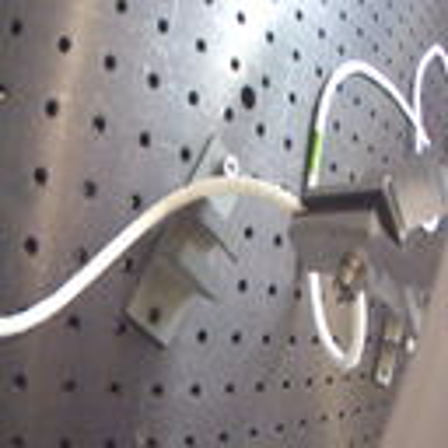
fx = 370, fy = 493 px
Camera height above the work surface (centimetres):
17.2
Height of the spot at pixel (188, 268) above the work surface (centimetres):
2.8
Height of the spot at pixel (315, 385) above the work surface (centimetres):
0.0
